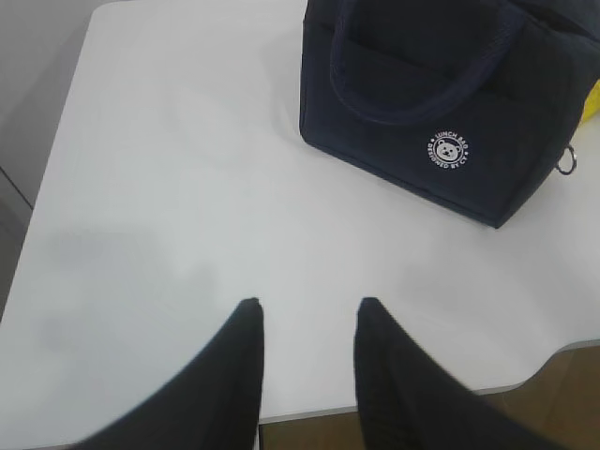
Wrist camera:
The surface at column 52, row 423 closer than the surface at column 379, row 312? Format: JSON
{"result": false}
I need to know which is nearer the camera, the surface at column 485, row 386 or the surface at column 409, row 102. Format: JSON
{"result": "surface at column 485, row 386"}
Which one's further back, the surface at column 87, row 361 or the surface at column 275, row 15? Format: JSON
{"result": "surface at column 275, row 15"}
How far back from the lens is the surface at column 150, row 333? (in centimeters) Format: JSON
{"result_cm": 35.1}
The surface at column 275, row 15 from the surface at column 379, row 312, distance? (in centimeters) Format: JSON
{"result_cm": 63.3}
